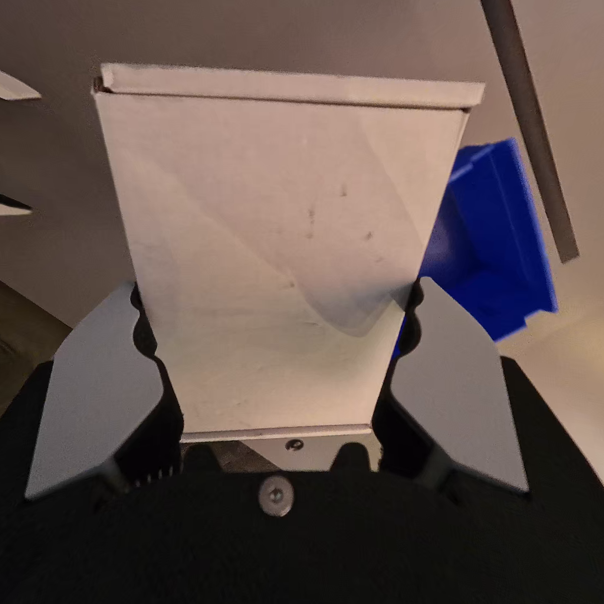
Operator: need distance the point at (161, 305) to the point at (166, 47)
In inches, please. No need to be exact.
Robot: Around 11 inches, point to point.
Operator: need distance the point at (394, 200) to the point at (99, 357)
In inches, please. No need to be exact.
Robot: Around 4 inches, point to point.
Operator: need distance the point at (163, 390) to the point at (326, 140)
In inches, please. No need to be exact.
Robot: Around 3 inches, point to point.
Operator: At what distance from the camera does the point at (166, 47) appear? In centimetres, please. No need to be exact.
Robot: It's 25 centimetres away.
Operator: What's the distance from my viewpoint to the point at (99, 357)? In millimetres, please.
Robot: 79 millimetres, roughly.
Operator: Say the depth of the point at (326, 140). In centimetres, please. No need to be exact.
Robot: It's 9 centimetres away.
